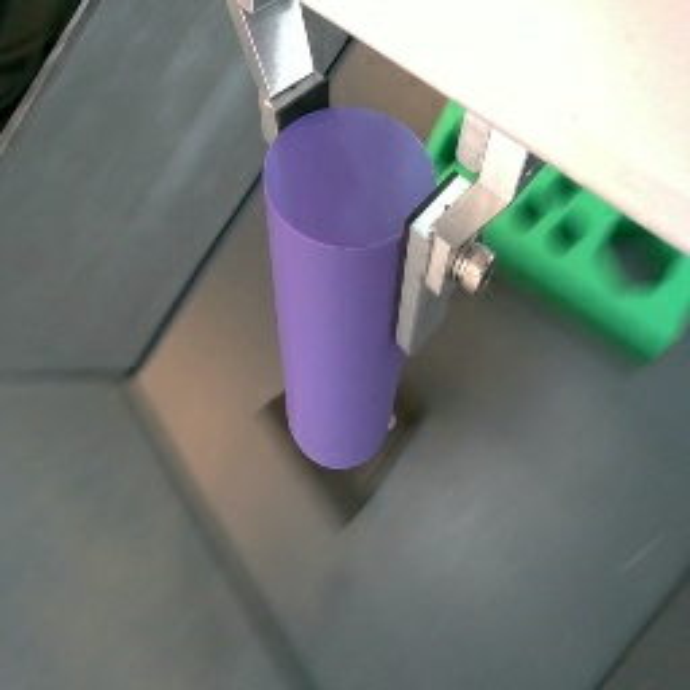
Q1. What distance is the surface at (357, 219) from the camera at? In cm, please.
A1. ~11.3 cm

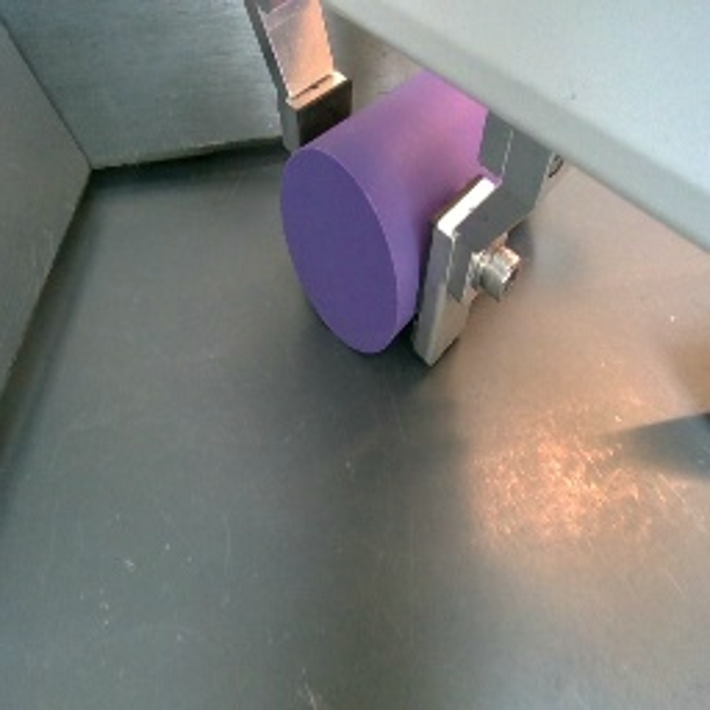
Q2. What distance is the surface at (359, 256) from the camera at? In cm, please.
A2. ~12.7 cm

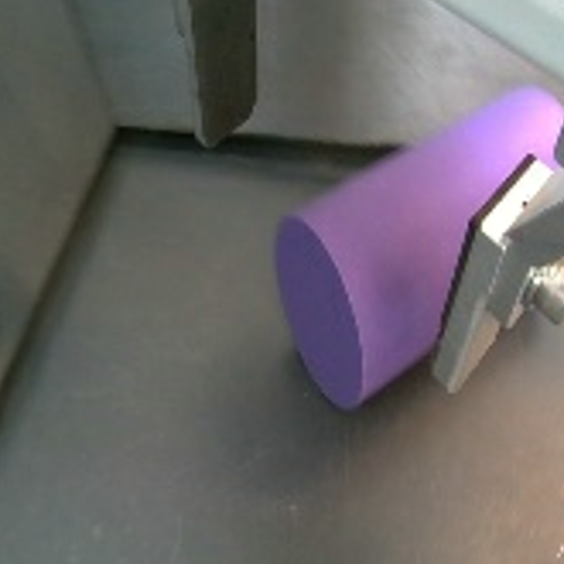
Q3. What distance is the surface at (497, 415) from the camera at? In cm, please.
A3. ~17.6 cm

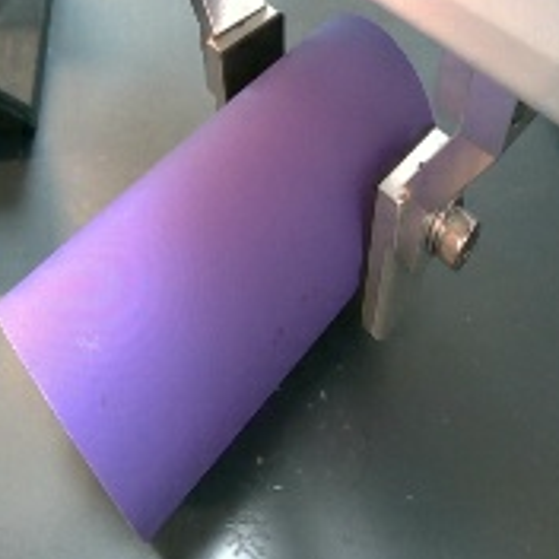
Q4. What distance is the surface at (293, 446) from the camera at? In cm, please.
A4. ~13.9 cm

